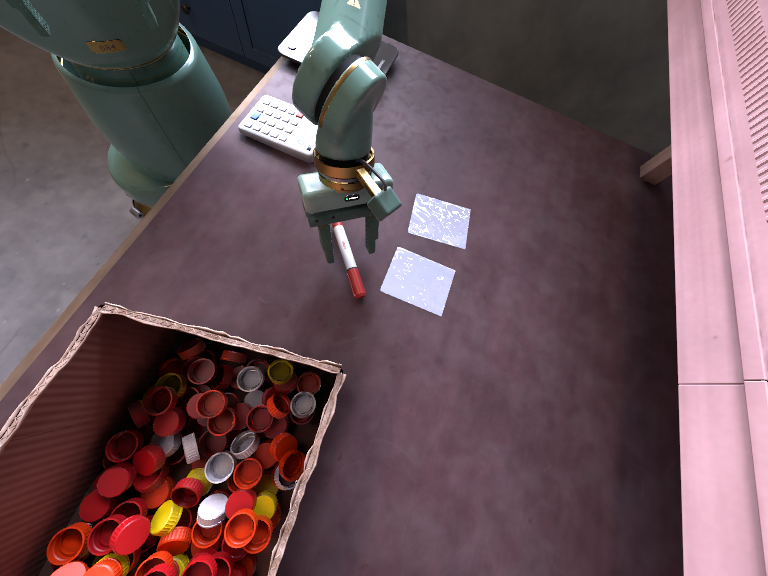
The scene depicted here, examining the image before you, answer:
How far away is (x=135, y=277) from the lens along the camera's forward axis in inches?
15.91

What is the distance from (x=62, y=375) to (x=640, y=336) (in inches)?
31.22

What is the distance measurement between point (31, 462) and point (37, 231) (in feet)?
4.198

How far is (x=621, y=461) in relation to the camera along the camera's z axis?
43.3 centimetres

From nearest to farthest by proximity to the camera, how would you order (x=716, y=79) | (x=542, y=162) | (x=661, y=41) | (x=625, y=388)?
(x=716, y=79) → (x=625, y=388) → (x=542, y=162) → (x=661, y=41)

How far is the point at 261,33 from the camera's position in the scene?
1246mm

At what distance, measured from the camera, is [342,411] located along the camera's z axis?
0.392 m

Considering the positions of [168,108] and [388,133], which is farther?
[168,108]

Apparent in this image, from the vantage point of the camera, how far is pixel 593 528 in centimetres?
39.6

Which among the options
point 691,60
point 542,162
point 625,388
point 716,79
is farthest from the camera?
point 542,162

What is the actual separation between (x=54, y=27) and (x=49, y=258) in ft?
2.786

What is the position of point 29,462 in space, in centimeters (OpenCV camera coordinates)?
(-30.3, 14.9, 24.1)

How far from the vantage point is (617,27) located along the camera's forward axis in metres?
1.132

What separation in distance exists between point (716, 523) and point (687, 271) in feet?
0.609

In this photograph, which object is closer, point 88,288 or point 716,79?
point 716,79

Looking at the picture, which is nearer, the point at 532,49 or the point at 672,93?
the point at 672,93

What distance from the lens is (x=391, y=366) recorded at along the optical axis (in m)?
0.423

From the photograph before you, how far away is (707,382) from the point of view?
0.202 meters

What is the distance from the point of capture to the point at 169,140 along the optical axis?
30.22 inches

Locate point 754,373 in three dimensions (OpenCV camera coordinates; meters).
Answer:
(0.232, 0.054, 0.176)

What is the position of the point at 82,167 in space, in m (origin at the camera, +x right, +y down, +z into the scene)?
(-1.205, -0.482, 1.125)

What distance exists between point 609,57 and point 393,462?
1.775m

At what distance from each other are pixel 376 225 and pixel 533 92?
61.81 inches
